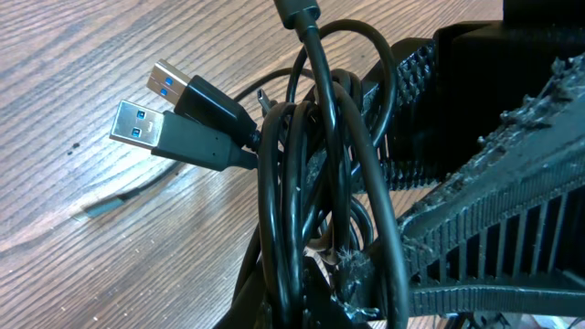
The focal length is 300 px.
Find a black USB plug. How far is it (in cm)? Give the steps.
Pixel: (202, 103)
Edge pixels: (197, 121), (215, 88)
Apparent span = sqrt((215 - 197)^2 + (121 - 88)^2) = 38 px
Actual span ≈ 1.3 cm
Depth = focal length * actual span / apparent span = 300 * 1.3 / 38 = 10.3 cm
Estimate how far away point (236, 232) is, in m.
0.273
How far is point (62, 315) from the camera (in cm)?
21.2
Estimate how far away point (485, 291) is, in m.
0.069
